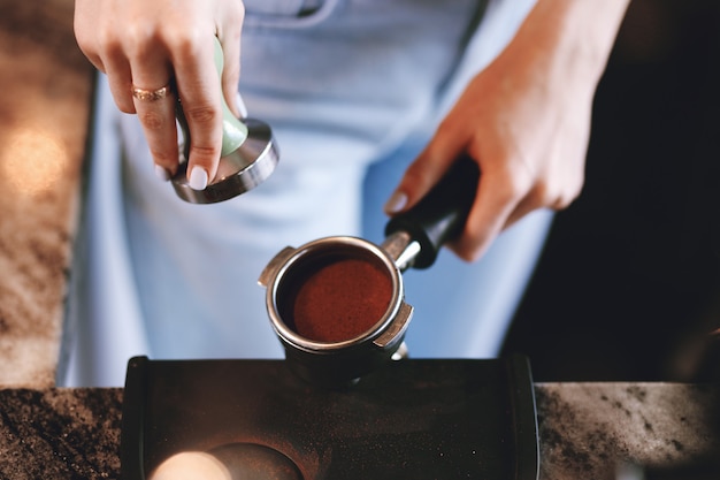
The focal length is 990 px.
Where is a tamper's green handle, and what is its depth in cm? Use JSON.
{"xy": [228, 117], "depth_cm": 48.5}
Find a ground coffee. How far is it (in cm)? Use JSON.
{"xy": [339, 299], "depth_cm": 45.4}
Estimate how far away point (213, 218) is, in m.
0.682
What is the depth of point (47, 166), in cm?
60.5
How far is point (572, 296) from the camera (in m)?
0.691
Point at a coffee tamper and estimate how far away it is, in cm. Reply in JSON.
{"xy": [235, 154], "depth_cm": 48.3}
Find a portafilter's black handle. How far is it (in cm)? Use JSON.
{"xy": [439, 212], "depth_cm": 53.9}
